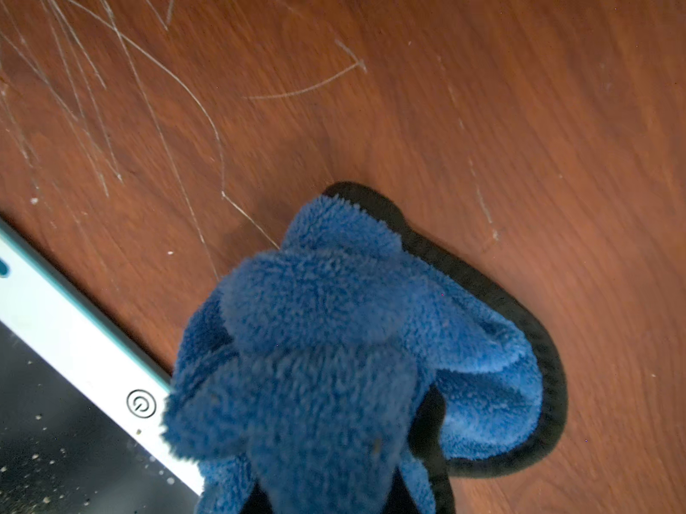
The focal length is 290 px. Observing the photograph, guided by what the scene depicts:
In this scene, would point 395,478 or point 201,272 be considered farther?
point 201,272

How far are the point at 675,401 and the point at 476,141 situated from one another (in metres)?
0.132

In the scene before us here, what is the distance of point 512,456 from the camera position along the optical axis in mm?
116

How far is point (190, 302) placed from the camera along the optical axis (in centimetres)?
11.6

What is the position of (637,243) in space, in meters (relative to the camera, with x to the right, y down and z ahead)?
(0.111, -0.005, 0.111)

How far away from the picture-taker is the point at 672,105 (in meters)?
0.101

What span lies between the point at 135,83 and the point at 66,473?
0.528ft

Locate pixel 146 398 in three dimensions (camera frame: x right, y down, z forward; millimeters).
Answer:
(-84, 57, 122)

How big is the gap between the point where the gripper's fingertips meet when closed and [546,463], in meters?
0.103

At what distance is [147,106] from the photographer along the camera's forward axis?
0.102 metres

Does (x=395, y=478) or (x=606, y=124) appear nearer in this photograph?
(x=395, y=478)

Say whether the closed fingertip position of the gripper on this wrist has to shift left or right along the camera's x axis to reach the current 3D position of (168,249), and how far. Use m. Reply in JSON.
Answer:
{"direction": "left", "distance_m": 0.067}

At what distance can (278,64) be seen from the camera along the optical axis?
0.323ft

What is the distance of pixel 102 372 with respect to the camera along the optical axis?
0.392 feet

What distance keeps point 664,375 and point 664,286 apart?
0.035 m

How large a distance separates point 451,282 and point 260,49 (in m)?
0.100

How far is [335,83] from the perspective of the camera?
0.100m

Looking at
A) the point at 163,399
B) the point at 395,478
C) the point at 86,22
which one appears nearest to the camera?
the point at 395,478

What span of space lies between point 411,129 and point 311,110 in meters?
0.036

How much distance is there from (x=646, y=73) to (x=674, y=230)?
5.4cm

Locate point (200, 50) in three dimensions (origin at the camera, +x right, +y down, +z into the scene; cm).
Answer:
(-4.9, -6.6, 9.8)

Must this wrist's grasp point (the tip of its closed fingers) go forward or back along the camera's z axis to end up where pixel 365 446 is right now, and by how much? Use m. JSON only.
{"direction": "back", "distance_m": 0.045}

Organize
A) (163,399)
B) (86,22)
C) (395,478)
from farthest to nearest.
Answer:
(163,399)
(86,22)
(395,478)

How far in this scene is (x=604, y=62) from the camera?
0.098 m

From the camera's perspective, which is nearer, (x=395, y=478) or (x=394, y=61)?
(x=395, y=478)

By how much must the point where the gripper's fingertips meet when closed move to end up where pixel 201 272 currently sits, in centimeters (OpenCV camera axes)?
(-5.5, -4.4, 1.8)

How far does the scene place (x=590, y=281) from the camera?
0.114m
